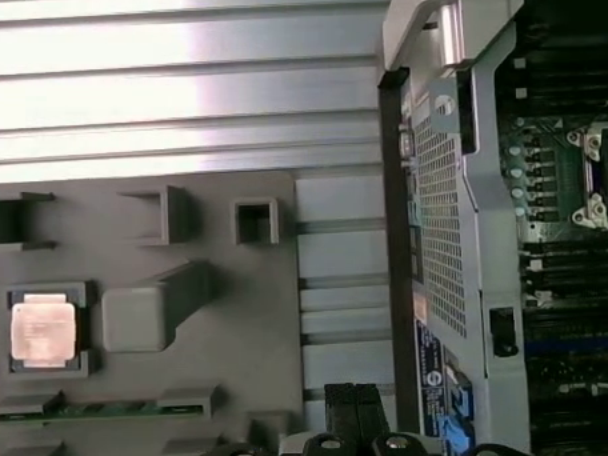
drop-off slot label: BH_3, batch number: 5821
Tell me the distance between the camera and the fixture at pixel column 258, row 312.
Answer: 37.9 cm.
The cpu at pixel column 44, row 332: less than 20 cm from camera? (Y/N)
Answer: N.
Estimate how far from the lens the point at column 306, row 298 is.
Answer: 38.4 cm.
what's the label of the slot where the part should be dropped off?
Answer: the drop-off slot label is BH_3.
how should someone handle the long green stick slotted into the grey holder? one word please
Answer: gently
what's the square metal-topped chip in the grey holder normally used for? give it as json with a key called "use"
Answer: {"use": "processing instructions in a computer"}
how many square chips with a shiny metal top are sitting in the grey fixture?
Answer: there is one shiny metal-topped chip in the grey fixture.
